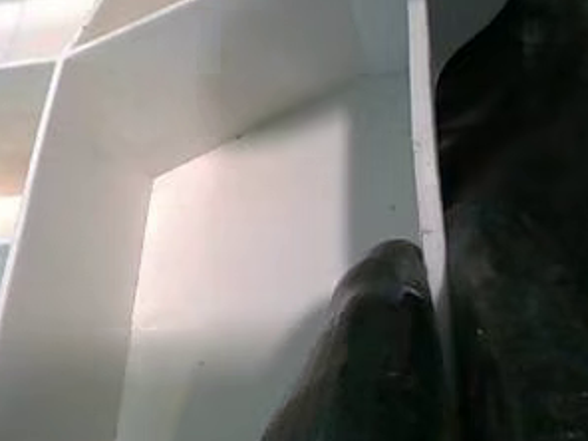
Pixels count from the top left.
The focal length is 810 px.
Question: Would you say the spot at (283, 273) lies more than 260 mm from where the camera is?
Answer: No

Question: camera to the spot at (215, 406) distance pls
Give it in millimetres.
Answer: 111 mm

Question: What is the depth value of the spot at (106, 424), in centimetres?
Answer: 11.1 cm

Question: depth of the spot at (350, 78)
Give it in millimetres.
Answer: 129 mm

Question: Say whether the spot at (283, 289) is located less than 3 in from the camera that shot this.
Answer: No

